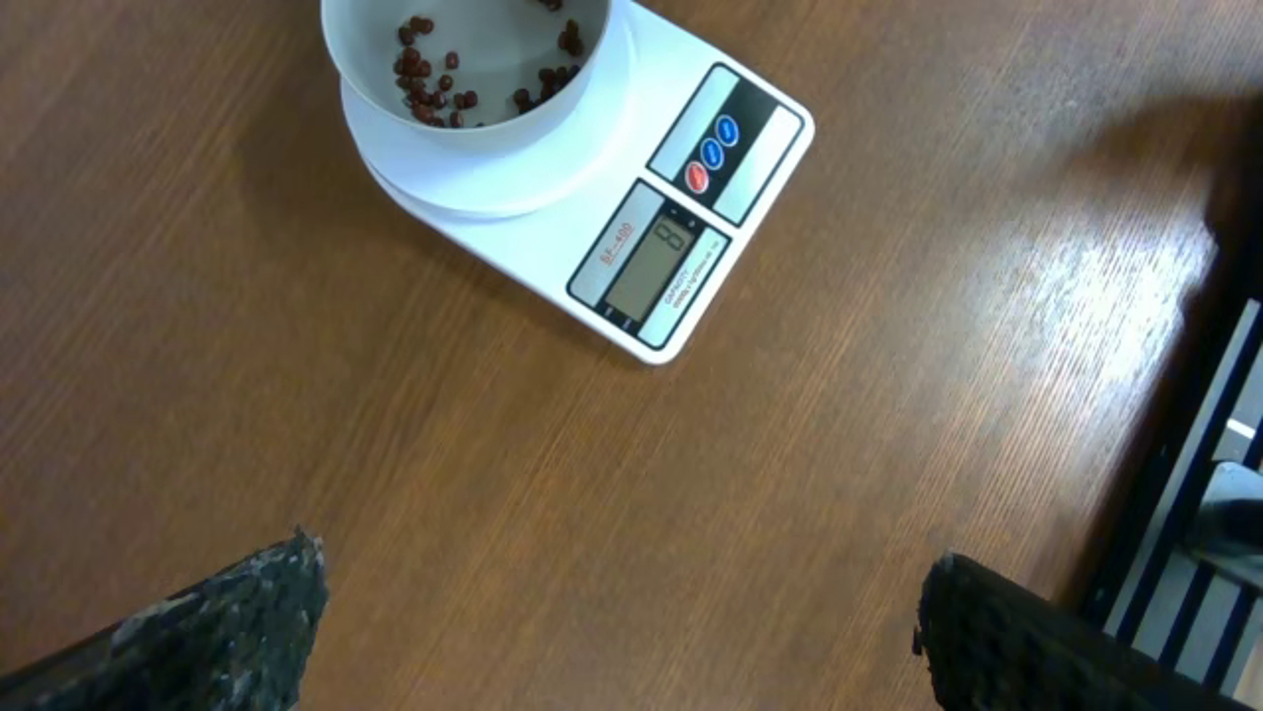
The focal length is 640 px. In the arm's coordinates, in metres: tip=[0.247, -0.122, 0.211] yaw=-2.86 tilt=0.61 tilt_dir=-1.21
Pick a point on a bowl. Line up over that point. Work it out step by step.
Bowl: pixel (502, 32)
Where the gripper would land: (653, 496)
Gap right in the image ≈ -0.073 m
Gap up in the image ≈ 0.219 m
Image right, in the arm's axes = (cos(yaw), sin(yaw)) = (cos(-2.86), sin(-2.86)) = (-0.961, -0.278)
Image up, in the arm's axes = (-sin(yaw), cos(yaw)) = (0.278, -0.961)
Move = gap right · image right + gap up · image up = -0.073 · (-0.961, -0.278) + 0.219 · (0.278, -0.961) = (0.131, -0.190) m
New position = tip + move = (0.247, -0.122) + (0.131, -0.190) = (0.378, -0.312) m
Distance to move = √(0.131² + (-0.190)²) = 0.231 m
Lined up already (within 0.02 m)? 0.231 ≥ 0.02, so no
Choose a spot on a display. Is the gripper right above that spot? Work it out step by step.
Display: pixel (668, 239)
Where the gripper would land: (653, 496)
Gap right in the image ≈ 0.007 m
Gap up in the image ≈ 0.124 m
Image right, in the arm's axes = (cos(yaw), sin(yaw)) = (cos(-2.86), sin(-2.86)) = (-0.961, -0.278)
Image up, in the arm's axes = (-sin(yaw), cos(yaw)) = (0.278, -0.961)
Move = gap right · image right + gap up · image up = 0.007 · (-0.961, -0.278) + 0.124 · (0.278, -0.961) = (0.028, -0.121) m
New position = tip + move = (0.247, -0.122) + (0.028, -0.121) = (0.275, -0.243) m
Distance to move = √(0.028² + (-0.121)²) = 0.124 m
Lined up (within 0.02 m)? 0.124 ≥ 0.02, so no
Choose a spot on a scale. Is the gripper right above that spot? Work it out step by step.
Scale: pixel (616, 214)
Where the gripper would land: (653, 496)
Gap right in the image ≈ -0.018 m
Gap up in the image ≈ 0.135 m
Image right, in the arm's axes = (cos(yaw), sin(yaw)) = (cos(-2.86), sin(-2.86)) = (-0.961, -0.278)
Image up, in the arm's axes = (-sin(yaw), cos(yaw)) = (0.278, -0.961)
Move = gap right · image right + gap up · image up = -0.018 · (-0.961, -0.278) + 0.135 · (0.278, -0.961) = (0.055, -0.125) m
New position = tip + move = (0.247, -0.122) + (0.055, -0.125) = (0.302, -0.247) m
Distance to move = √(0.055² + (-0.125)²) = 0.137 m
Lined up (within 0.02 m)? 0.137 ≥ 0.02, so no
